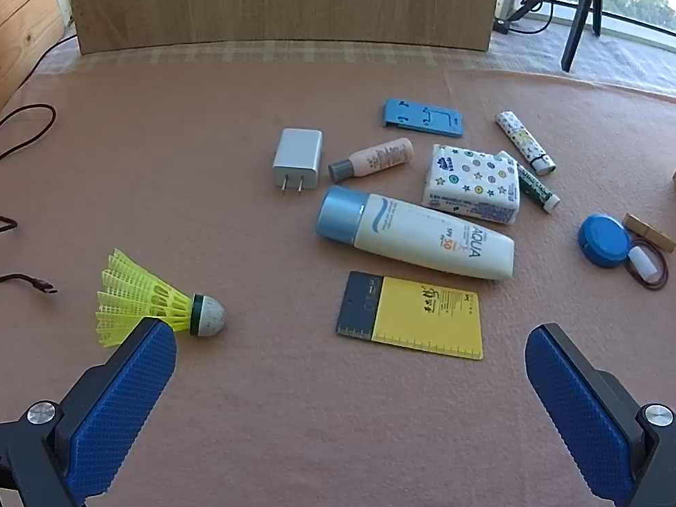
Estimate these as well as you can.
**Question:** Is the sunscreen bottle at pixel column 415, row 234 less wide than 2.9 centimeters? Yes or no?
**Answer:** no

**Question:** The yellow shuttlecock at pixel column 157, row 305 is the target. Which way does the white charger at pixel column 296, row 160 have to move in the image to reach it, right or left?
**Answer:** left

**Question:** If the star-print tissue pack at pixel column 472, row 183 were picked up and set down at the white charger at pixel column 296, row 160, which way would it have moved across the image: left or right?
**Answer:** left

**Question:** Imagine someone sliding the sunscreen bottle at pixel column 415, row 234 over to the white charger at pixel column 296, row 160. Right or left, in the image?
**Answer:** left

